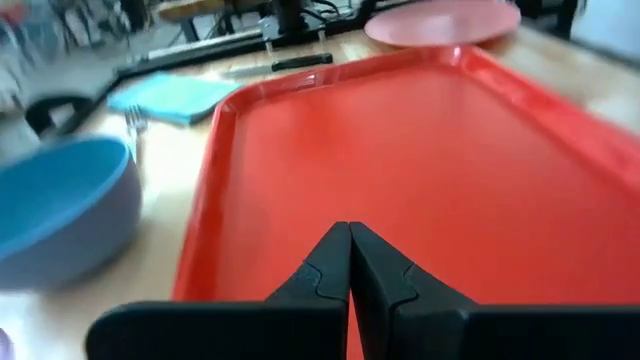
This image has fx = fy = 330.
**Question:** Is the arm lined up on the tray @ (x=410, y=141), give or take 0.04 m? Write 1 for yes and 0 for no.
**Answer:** 0

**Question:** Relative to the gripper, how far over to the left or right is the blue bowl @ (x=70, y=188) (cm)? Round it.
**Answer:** 27 cm to the left to line up with the blue bowl @ (x=70, y=188).

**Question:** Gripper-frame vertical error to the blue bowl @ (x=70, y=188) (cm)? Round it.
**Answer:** The up/down offset of the blue bowl @ (x=70, y=188) from the tool axis, in the gripper's frame, is 6 cm down.

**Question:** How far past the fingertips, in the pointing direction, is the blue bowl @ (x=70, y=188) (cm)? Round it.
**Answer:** About 21 cm, forward only.

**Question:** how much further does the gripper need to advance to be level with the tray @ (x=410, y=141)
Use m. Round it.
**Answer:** About 0.23 m.

